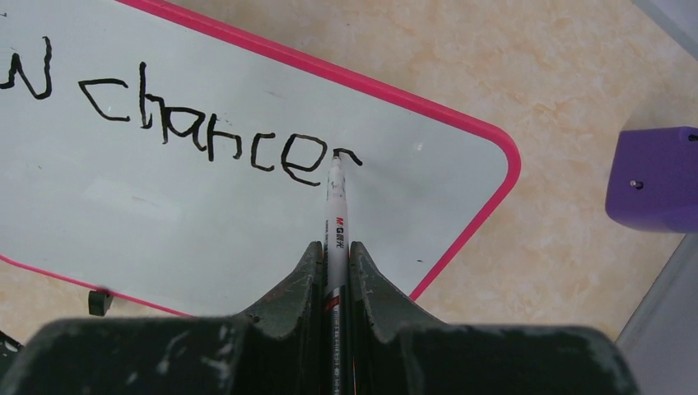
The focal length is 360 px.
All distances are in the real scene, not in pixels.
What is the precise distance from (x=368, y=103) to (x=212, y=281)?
0.204 metres

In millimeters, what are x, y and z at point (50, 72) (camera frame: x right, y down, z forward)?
(-151, -65, 177)

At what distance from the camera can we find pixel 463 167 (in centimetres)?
17.7

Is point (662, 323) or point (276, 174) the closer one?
point (276, 174)

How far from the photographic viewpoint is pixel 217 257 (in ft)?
0.857

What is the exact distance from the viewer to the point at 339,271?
107 mm

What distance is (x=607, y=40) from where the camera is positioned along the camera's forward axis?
1.373 feet

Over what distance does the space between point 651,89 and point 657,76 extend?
17 millimetres

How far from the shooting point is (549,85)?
410mm

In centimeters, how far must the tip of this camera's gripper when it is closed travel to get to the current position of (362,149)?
5.6

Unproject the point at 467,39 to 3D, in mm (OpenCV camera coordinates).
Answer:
(134, -181, 399)

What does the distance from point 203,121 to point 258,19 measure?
0.796 ft

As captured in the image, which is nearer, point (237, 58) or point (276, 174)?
point (237, 58)

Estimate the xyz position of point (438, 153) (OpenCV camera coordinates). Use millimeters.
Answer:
(43, -23, 173)

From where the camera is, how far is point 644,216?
38.0 cm

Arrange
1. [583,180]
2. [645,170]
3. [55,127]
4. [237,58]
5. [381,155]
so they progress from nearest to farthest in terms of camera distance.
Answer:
[237,58] < [381,155] < [55,127] < [645,170] < [583,180]

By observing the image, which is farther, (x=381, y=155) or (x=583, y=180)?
(x=583, y=180)

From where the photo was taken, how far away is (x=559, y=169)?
0.410 metres

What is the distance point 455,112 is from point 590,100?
13.98 inches

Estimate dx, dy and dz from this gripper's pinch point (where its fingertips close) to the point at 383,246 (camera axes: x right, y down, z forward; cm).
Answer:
(2.6, 0.8, 7.4)

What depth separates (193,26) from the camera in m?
0.152

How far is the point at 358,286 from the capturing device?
9.2 centimetres

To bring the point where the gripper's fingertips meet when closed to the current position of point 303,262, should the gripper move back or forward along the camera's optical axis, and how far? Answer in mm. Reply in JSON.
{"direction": "back", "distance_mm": 38}

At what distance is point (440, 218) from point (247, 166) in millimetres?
112

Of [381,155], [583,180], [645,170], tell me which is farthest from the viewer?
[583,180]

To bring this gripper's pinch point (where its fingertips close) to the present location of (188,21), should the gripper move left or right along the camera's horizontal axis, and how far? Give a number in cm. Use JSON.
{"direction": "left", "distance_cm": 6.5}
